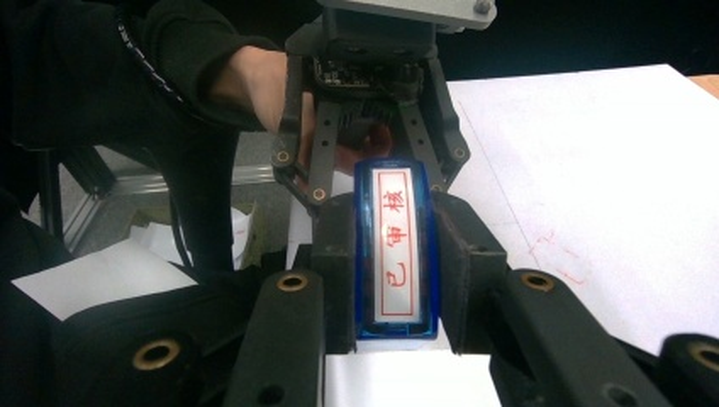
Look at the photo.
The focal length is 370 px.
Relative to the camera, the translucent blue rectangular plastic stamp @ (395, 255) sits at a depth of 8.7 cm.
The z-distance from the camera to the spot at (189, 85) is 27.9 cm.
Out of the spot at (260, 219) and the spot at (662, 234), closest to the camera is the spot at (662, 234).
Relative to the camera, the spot at (172, 83) sits at a depth of 29.0 cm.
The depth of the spot at (33, 44) is 28.4 cm.
The spot at (431, 243) appears at a camera distance of 8.9 cm.
From where the picture was taken, the spot at (139, 136) is about 33.4 cm away.
